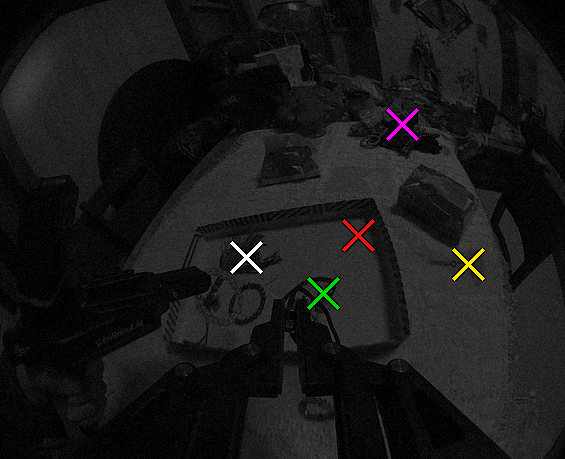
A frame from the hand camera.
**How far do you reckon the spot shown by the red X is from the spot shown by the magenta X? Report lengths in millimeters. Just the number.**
374

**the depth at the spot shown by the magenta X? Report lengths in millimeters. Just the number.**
436

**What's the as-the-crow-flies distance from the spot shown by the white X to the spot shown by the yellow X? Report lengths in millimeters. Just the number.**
364

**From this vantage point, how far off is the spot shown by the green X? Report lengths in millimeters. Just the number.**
288

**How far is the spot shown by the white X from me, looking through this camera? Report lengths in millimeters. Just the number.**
366

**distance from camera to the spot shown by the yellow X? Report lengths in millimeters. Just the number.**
243

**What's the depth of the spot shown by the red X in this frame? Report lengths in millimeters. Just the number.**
333

